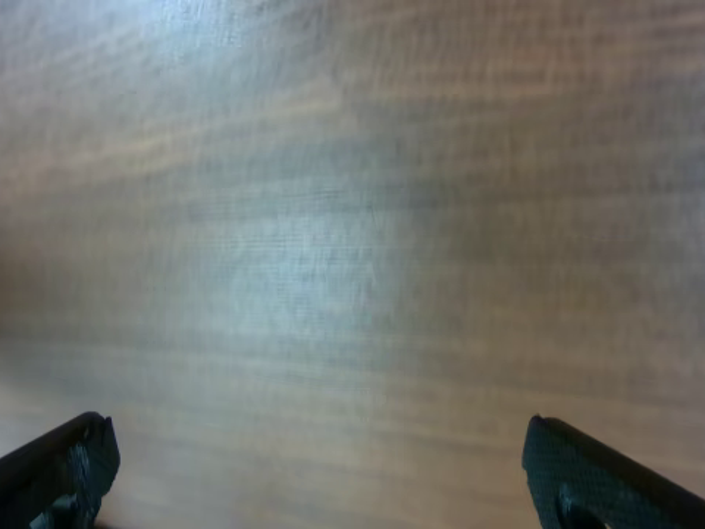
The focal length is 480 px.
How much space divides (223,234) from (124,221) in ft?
0.135

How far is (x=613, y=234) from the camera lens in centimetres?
11.3

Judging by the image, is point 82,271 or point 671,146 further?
point 82,271

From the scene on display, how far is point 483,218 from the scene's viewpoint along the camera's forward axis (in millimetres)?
120

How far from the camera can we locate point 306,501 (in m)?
0.257

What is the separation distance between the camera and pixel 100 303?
20.0 centimetres

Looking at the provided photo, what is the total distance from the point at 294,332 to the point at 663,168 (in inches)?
4.64

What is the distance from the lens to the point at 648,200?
10.5 centimetres

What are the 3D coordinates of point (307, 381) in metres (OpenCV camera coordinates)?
(-0.018, 0.046, 0.186)

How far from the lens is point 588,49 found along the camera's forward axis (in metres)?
0.092

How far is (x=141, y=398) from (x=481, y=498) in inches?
6.80

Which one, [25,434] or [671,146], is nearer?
[671,146]

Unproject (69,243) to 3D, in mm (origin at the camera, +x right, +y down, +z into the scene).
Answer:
(-112, -8, 181)

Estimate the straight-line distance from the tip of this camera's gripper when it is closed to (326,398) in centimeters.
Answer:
9.7

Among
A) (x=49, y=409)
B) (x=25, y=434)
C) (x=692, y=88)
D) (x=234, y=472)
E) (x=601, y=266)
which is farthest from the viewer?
(x=25, y=434)

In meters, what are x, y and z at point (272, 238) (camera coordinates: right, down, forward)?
(-0.025, -0.008, 0.145)

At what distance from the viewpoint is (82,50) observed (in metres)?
0.124

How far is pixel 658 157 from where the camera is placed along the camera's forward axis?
100 mm

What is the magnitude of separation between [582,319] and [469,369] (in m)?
0.039

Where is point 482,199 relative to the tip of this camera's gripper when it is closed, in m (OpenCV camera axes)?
(0.038, -0.050, 0.022)

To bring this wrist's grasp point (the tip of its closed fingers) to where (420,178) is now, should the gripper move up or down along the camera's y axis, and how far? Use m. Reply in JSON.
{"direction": "up", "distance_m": 0.056}

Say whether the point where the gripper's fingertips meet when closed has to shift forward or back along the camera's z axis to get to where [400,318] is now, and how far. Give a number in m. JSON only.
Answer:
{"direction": "forward", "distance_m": 0.055}

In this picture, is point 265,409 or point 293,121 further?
point 265,409

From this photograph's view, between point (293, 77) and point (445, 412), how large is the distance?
0.123 m

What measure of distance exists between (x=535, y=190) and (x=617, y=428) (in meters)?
0.086

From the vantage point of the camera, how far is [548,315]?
0.132m

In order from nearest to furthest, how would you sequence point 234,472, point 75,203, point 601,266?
point 601,266, point 75,203, point 234,472
